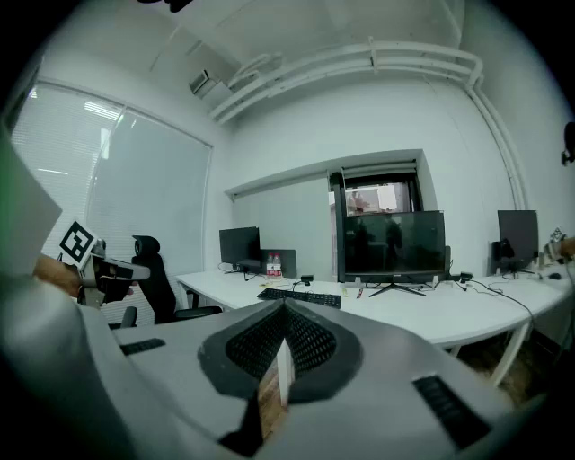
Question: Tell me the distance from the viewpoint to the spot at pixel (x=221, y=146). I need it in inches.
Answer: 63 in

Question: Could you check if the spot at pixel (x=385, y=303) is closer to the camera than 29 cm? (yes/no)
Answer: no

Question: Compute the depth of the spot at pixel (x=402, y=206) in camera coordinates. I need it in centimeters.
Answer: 106 cm

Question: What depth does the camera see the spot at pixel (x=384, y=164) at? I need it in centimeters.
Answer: 98 cm

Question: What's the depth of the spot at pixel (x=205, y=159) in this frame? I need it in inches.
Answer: 56 in

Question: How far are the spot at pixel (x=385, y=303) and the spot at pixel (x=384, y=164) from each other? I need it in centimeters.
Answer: 112 cm

